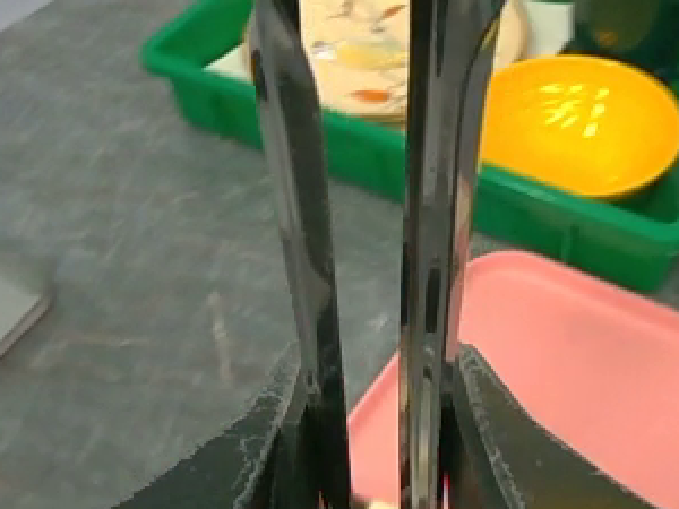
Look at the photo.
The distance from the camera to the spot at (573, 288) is 48.0 cm.
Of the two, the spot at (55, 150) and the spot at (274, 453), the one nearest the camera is the spot at (274, 453).
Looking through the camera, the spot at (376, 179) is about 54.1 cm away.
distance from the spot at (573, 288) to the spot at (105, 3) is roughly 48.0 cm
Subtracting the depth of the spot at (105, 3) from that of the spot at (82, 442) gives -29.0 cm.
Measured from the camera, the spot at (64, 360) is 49.7 cm away.
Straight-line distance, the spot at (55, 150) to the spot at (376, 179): 23.5 cm.
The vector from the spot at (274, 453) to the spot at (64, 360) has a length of 42.5 cm.
